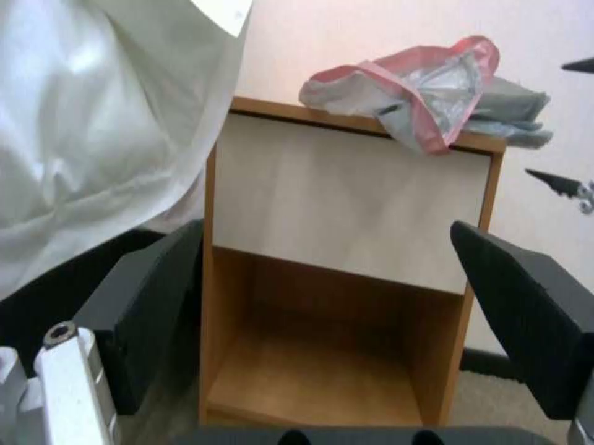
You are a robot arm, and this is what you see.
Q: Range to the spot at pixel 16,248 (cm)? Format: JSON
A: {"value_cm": 19.3}
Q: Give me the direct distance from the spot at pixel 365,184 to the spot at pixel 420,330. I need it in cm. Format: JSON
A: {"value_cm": 30.7}
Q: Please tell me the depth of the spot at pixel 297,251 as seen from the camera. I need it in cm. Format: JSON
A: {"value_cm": 44.4}
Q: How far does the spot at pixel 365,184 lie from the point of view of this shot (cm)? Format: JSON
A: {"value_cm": 41.0}
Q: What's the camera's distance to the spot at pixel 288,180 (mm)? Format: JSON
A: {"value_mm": 424}
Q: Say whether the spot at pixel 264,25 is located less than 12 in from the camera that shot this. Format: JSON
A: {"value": false}
